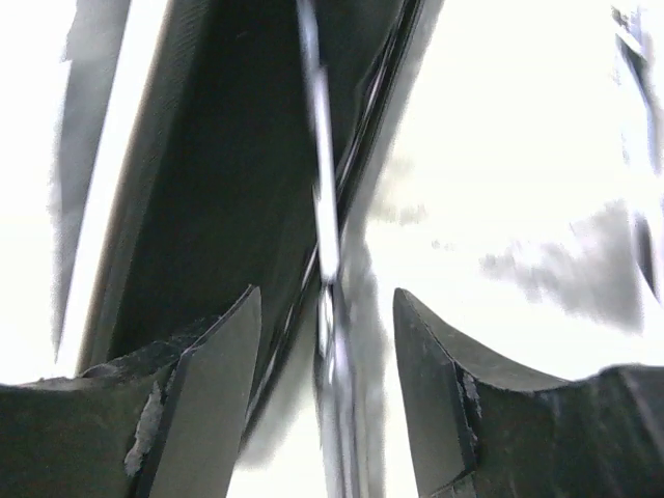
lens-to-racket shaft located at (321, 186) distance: 0.17 m
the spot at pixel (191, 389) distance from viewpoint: 0.08 m
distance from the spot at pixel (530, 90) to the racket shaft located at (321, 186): 0.09 m
